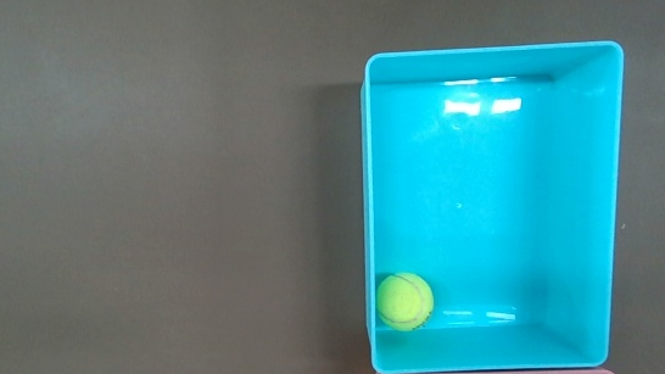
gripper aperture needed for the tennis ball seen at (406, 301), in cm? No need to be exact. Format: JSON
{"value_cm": 6}
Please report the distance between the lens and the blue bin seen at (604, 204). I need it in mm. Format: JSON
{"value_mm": 461}
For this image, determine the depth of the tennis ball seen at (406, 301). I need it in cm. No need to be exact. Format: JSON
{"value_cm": 52}
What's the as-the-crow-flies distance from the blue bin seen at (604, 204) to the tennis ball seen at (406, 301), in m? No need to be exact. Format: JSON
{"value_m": 0.22}
